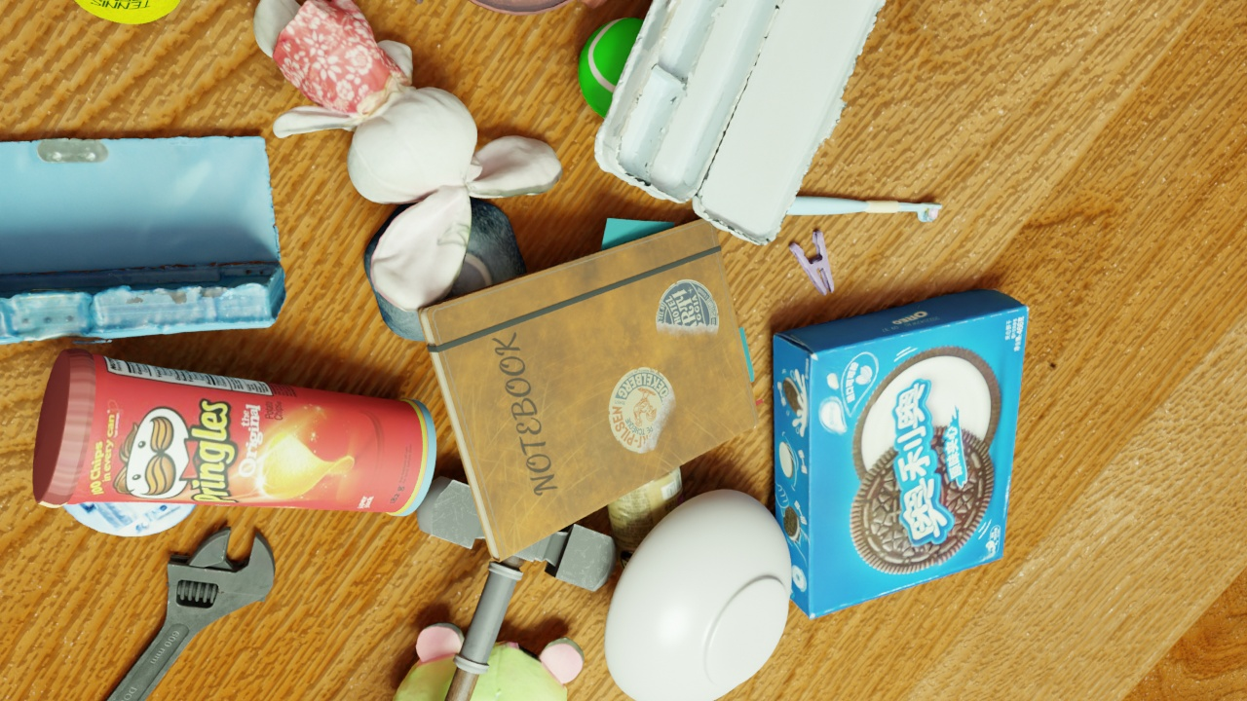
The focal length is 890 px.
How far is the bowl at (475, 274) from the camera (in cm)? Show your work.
Opposite edges: (377, 305), (508, 218)
True size across the line of sight ≈ 10.4 cm
Size in the image = √((508 − 377)² + (305 − 218)²) = 157 px
Distance from the camera = focal length × true size ÷ size in the image = 890 × 10.4 ÷ 157 = 59.0 cm
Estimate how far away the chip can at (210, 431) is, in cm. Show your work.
Opposite edges: (37, 426), (436, 439)
True size across the line of sight ≈ 24.5 cm
Size in the image = √((436 − 37)² + (439 − 426)²) = 399 px
Distance from the camera = focal length × true size ÷ size in the image = 890 × 24.5 ÷ 399 = 54.6 cm
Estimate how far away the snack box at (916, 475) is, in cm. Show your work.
Opposite edges: (905, 304), (903, 589)
True size across the line of sight ≈ 23.0 cm
Size in the image = √((905 − 903)² + (589 − 304)²) = 285 px
Distance from the camera = focal length × true size ÷ size in the image = 890 × 23.0 ÷ 285 = 71.8 cm
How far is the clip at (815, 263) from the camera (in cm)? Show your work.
Opposite edges: (796, 242), (823, 294)
True size across the line of sight ≈ 4.5 cm
Size in the image = √((823 − 796)² + (294 − 242)²) = 59 px
Distance from the camera = focal length × true size ÷ size in the image = 890 × 4.5 ÷ 59 = 67.9 cm
